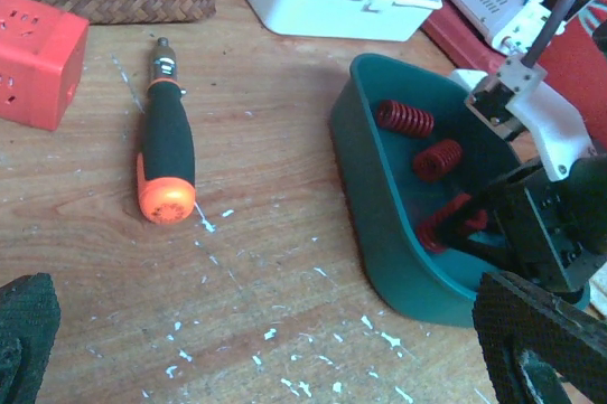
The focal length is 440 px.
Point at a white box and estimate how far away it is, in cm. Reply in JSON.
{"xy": [292, 6], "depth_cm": 46.6}
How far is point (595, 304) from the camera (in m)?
0.388
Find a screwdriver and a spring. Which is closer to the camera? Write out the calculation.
Screwdriver: at (166, 158), depth ≈ 27.0 cm
Spring: at (404, 119), depth ≈ 43.7 cm
Comparison: 27.0 < 43.7
Closer to the camera: screwdriver
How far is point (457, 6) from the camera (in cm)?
67.8
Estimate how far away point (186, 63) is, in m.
0.400
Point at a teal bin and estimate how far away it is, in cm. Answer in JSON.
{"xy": [427, 287], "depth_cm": 26.9}
